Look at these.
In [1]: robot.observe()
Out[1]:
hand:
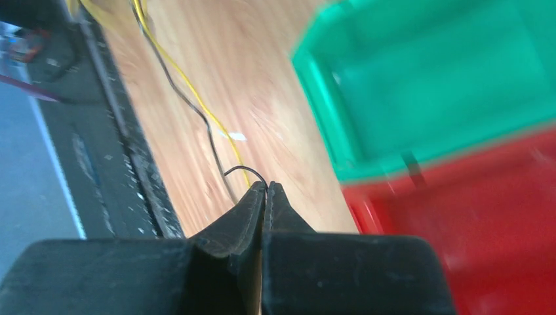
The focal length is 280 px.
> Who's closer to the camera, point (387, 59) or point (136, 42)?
That's point (387, 59).
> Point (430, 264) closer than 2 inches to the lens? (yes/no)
Yes.
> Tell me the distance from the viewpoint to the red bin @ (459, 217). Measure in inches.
9.1 inches.
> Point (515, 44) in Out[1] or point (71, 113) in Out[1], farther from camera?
Point (71, 113) in Out[1] is farther.
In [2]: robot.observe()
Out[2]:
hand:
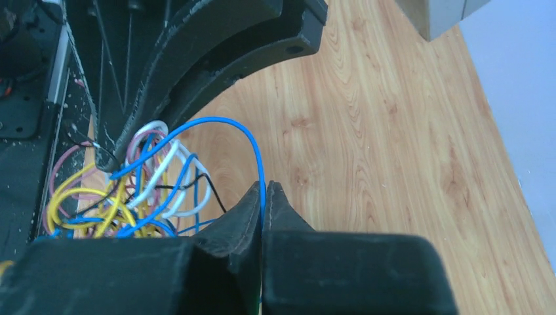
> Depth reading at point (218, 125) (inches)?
It's about 15.5 inches away.
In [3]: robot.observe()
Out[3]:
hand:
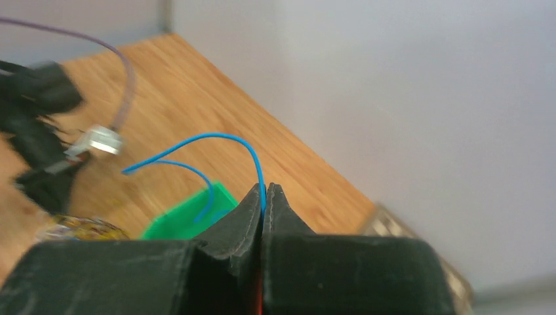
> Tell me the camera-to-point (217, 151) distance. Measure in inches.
27.8 inches.
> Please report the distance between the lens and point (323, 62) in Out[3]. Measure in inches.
Maybe 26.0 inches.
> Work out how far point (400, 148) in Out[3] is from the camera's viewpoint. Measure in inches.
25.1 inches.
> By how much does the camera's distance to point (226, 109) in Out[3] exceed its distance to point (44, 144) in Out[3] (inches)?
By about 15.4 inches.
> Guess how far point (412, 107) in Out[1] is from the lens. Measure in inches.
Estimated at 9.5 inches.
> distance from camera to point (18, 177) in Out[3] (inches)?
That's 15.8 inches.
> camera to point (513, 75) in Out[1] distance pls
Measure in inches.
I'd estimate 8.4 inches.
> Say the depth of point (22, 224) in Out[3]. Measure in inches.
Maybe 19.4 inches.
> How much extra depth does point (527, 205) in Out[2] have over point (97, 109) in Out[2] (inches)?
Roughly 14.7 inches farther from the camera.
